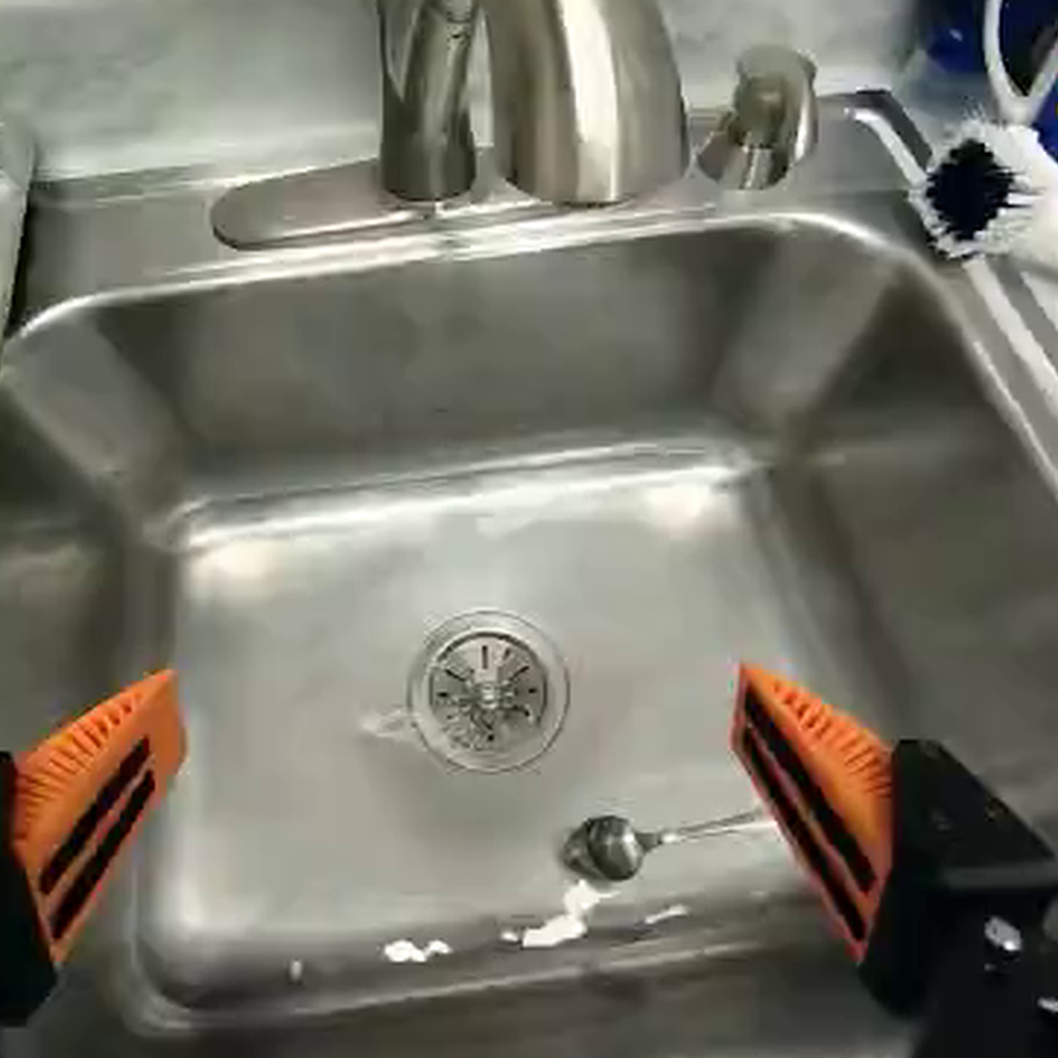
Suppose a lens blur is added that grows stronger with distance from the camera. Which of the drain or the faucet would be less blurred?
the faucet
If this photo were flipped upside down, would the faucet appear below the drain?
yes
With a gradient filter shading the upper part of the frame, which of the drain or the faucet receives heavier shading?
the faucet
